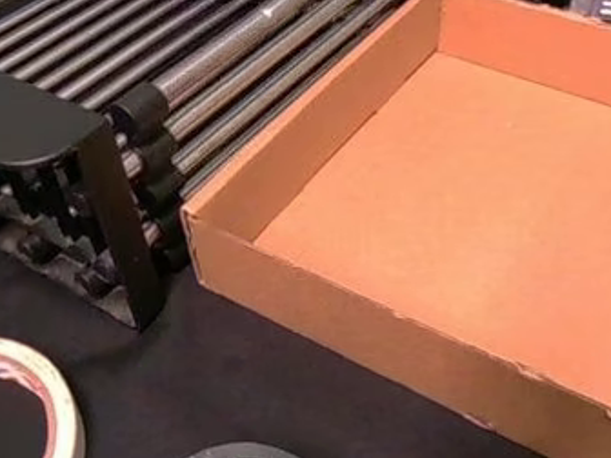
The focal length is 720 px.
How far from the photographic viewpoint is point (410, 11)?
0.345 metres

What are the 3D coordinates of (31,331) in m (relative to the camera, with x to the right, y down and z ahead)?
(-0.101, 0.038, 0.269)

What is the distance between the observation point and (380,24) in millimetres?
352

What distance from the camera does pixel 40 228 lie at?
27.8 centimetres

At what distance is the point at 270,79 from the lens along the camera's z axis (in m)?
0.292

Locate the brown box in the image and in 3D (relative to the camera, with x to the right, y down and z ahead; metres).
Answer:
(490, 388), at (0.057, 0.049, 0.213)

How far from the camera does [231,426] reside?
0.769 ft

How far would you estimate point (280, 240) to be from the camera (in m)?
0.294

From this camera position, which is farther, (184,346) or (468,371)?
(184,346)

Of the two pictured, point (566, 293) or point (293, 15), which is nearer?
point (566, 293)

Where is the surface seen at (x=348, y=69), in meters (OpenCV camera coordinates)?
(0.019, -0.067, 0.312)

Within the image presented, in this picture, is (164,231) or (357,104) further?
(357,104)

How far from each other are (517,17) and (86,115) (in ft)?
0.746

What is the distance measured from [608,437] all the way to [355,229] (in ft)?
0.438

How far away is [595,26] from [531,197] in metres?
0.091

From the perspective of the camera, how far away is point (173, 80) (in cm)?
24.0

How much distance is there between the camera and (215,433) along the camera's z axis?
232 mm

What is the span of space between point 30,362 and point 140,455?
5.1 cm
